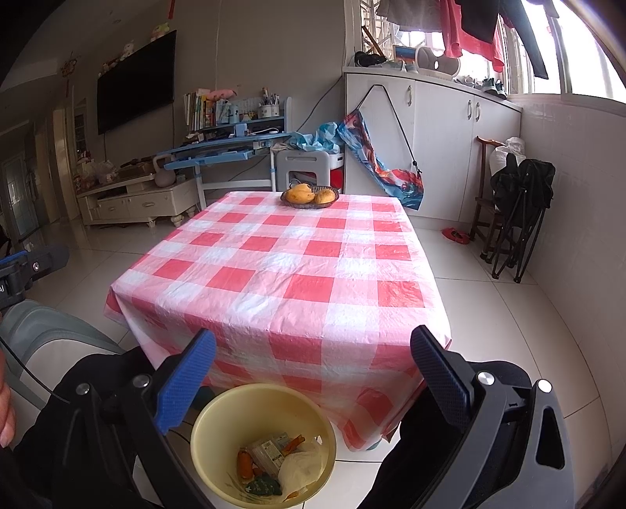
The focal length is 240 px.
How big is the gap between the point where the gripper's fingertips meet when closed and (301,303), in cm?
14.4

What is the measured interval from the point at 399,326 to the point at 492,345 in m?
0.761

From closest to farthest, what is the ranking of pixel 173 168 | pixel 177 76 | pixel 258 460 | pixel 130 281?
1. pixel 130 281
2. pixel 258 460
3. pixel 173 168
4. pixel 177 76

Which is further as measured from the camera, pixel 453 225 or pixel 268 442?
pixel 453 225

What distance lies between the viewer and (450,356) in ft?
0.261

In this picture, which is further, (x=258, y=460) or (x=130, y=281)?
(x=258, y=460)

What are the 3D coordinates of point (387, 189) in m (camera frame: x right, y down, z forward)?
(0.427, -0.422, 1.292)

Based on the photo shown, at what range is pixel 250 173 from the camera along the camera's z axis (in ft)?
5.256

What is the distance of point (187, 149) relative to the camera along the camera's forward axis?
1.110 m

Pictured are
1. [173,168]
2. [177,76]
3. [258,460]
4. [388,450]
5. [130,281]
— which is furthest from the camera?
[177,76]

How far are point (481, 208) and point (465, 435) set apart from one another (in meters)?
1.620

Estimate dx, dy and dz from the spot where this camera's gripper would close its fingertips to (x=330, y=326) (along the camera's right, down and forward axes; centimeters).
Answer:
(1.7, 2.7, 10.9)

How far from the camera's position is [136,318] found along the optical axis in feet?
1.005

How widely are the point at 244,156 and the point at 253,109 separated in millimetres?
613

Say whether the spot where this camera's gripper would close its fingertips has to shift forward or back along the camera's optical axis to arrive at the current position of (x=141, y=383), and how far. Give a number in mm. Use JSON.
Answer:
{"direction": "back", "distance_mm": 67}

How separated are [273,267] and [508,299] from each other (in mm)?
1117

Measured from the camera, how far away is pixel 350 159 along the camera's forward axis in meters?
1.289

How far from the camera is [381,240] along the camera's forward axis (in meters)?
0.408

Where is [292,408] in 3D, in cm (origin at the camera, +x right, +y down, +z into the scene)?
(-3.6, 25.7, 36.8)

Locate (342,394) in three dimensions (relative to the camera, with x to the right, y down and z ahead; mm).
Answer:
(42, 185, 301)

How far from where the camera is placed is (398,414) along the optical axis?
25.5 cm

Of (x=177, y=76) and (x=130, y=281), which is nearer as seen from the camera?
(x=130, y=281)

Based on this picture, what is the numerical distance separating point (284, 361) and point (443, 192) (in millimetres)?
1437

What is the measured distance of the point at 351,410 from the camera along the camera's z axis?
0.323m

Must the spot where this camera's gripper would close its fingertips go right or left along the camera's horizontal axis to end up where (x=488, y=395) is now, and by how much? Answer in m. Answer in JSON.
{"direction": "right", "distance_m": 0.056}

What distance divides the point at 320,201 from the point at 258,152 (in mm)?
887

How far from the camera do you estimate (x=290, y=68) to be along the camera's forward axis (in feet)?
3.932
